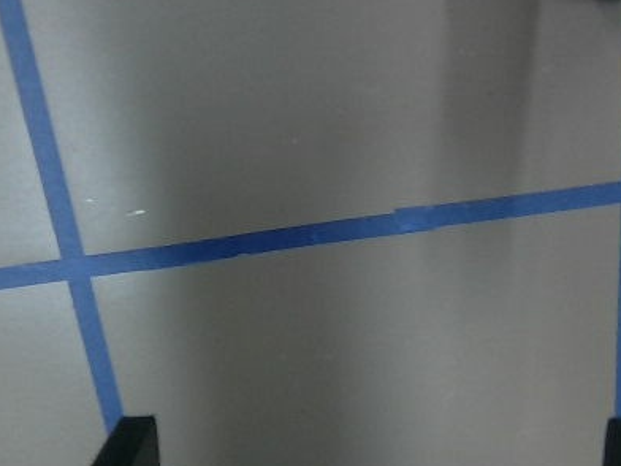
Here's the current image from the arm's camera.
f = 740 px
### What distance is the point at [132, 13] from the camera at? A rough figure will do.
284 millimeters

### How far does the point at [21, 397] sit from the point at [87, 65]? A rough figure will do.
154 millimeters

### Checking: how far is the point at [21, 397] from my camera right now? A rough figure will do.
337 millimeters

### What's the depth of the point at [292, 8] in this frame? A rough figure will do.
286 millimeters

